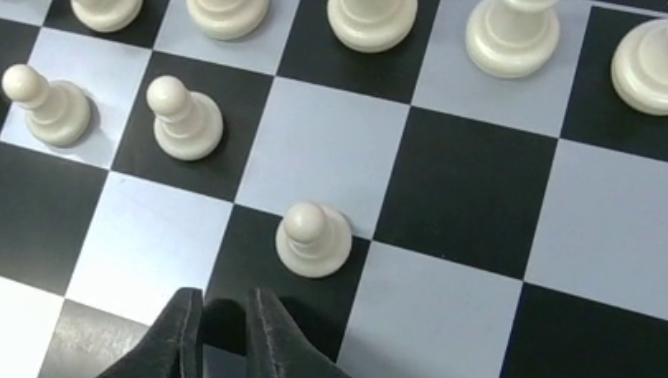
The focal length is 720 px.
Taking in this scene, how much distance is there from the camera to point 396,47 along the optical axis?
16.7 centimetres

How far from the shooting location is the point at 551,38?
6.21 inches

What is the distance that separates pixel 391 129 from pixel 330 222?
0.093 feet

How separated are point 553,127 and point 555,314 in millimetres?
39

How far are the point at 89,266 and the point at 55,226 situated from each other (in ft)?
0.04

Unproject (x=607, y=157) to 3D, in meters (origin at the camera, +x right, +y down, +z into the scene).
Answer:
(0.055, -0.006, 0.157)

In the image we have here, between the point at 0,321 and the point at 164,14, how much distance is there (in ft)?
0.27

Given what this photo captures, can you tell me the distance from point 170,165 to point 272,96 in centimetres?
2.8

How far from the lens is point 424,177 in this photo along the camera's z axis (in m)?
0.16

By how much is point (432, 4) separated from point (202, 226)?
73 mm

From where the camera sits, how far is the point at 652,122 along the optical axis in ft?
0.52

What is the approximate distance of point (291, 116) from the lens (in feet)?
0.54

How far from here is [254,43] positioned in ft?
0.56

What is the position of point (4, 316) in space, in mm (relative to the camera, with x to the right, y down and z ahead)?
(-77, 29, 156)

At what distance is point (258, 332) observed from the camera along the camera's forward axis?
11.6cm

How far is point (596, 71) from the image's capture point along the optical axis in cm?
16.2

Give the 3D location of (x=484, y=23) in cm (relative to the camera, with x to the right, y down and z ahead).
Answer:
(3.1, -3.4, 15.8)

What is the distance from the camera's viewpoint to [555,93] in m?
0.16
